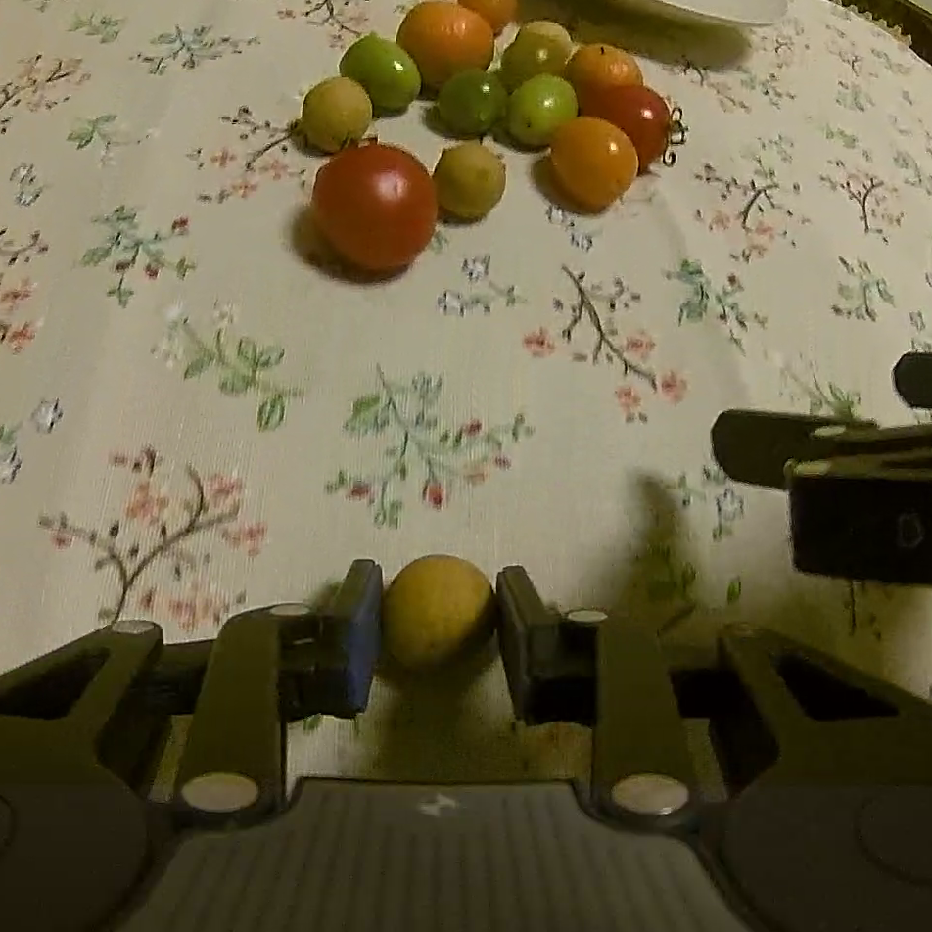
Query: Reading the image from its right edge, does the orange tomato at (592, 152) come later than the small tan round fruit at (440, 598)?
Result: No.
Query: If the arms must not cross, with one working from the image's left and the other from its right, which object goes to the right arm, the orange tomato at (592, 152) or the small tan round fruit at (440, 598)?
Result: The orange tomato.
